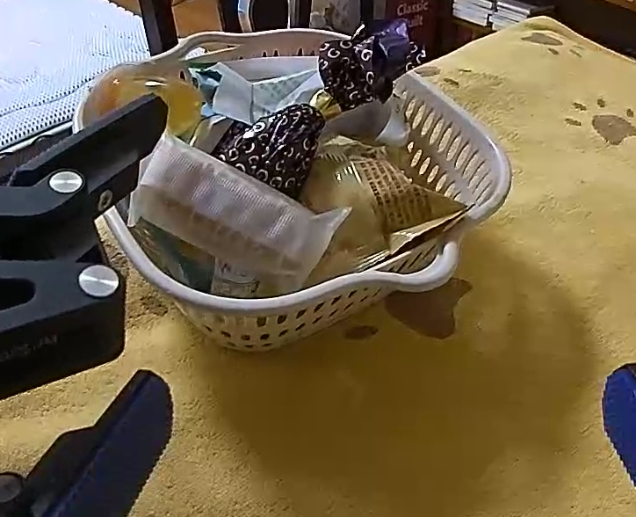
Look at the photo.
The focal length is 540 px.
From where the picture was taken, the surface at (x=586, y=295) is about 0.248 meters away.
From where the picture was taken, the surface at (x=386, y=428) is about 0.203 meters away.
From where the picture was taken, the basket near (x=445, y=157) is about 0.255 meters away.
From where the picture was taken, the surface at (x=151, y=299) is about 0.244 meters away.
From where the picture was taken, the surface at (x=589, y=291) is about 0.250 meters away.
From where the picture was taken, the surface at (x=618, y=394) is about 0.100 meters away.
